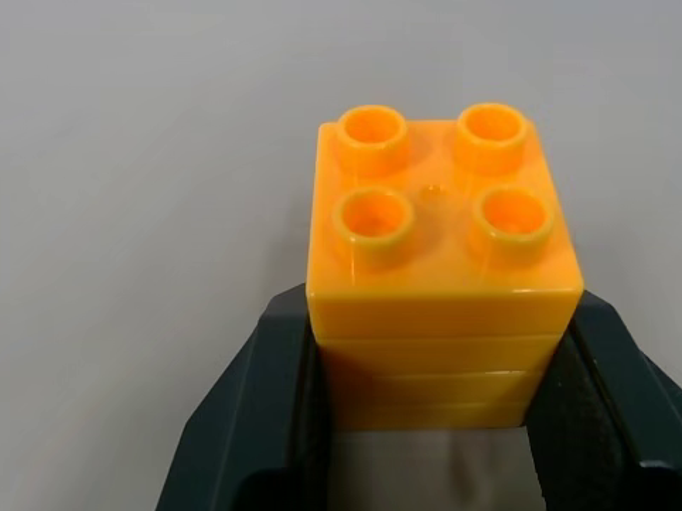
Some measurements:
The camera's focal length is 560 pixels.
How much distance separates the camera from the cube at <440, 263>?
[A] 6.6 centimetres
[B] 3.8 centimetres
A
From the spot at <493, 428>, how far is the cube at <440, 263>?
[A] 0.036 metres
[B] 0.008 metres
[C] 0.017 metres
A
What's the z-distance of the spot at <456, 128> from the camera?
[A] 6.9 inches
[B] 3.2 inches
B
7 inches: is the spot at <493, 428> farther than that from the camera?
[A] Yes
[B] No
B
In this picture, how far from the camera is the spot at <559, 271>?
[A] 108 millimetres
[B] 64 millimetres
B
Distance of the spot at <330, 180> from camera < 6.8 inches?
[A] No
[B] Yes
B
